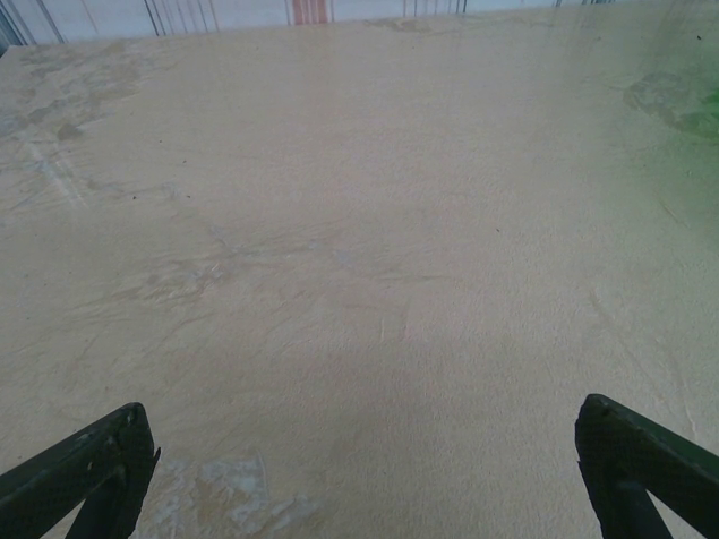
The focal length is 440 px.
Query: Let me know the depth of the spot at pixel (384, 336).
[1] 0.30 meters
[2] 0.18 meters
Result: 2
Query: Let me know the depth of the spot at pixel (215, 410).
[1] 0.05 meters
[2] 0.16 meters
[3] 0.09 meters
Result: 2
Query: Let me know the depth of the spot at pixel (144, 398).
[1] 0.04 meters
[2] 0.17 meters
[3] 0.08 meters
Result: 2
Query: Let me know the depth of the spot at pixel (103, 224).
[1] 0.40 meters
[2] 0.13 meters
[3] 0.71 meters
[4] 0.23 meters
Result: 4
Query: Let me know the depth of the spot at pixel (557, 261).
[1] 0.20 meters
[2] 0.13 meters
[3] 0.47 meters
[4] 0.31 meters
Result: 1
